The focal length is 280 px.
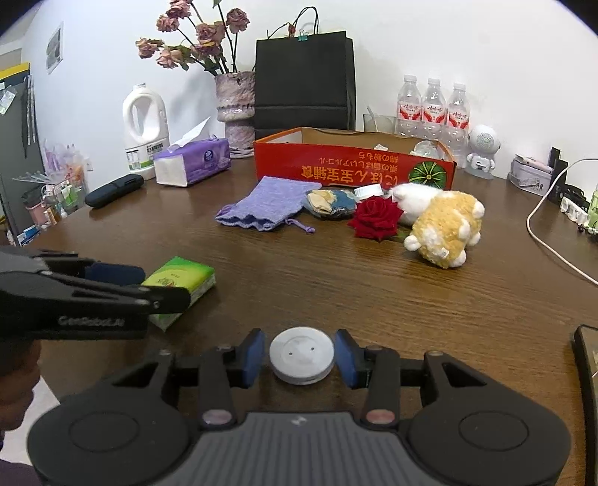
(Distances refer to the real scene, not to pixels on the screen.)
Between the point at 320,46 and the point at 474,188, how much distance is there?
478 millimetres

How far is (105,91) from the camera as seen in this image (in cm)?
92.5

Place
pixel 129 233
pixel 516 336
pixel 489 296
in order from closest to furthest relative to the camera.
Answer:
1. pixel 516 336
2. pixel 489 296
3. pixel 129 233

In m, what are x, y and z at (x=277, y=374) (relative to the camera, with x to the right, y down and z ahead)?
(-0.013, 0.060, 0.150)

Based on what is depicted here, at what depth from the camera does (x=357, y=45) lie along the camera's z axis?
54.5 centimetres

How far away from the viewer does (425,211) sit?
0.250m

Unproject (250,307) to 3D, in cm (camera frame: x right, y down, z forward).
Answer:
(-3.9, 2.9, 21.5)

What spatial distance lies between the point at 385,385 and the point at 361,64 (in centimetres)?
77.7

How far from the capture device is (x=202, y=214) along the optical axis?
0.368 m

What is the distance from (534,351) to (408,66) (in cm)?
69.8

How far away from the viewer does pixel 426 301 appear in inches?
8.39

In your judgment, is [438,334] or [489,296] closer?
[438,334]

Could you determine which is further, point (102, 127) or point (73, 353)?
point (102, 127)

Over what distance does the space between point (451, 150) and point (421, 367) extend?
0.686 m

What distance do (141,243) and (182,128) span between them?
0.828 metres

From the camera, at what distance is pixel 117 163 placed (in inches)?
45.12

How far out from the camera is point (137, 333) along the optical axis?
12.3cm

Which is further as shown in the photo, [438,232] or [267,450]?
[438,232]

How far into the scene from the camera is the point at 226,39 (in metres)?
0.556

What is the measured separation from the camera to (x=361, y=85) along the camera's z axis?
613mm

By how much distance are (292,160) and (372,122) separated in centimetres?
36.2

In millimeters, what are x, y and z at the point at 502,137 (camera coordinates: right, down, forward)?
(525, -346, 522)

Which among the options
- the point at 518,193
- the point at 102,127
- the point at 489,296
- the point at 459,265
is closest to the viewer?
the point at 489,296
